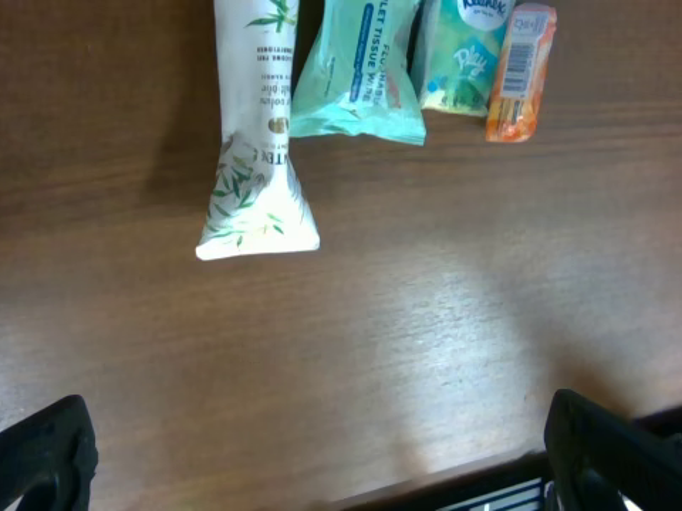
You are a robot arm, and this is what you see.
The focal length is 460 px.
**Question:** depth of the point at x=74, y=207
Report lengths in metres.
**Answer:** Estimated at 0.267 m.

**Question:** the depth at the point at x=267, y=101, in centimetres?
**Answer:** It's 22.5 cm away.

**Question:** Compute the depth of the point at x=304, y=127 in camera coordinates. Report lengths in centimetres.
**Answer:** Close to 26.7 cm.

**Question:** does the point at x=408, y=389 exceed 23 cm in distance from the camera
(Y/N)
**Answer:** Y.

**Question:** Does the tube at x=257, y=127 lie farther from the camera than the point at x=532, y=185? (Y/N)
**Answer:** N.

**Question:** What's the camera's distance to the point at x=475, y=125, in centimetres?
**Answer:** Maybe 32.5 cm.

